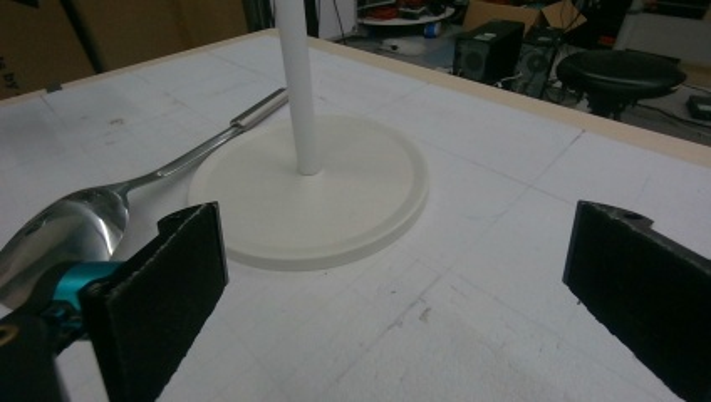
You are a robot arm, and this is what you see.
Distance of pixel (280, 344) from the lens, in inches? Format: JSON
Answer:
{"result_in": 8.2}
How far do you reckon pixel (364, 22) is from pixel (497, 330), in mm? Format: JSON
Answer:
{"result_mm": 2910}
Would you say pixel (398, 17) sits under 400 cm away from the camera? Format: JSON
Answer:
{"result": true}
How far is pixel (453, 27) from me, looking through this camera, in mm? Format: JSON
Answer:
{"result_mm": 3009}
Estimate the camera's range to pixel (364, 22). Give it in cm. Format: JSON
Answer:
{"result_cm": 274.9}
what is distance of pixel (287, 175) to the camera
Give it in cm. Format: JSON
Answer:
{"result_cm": 31.9}
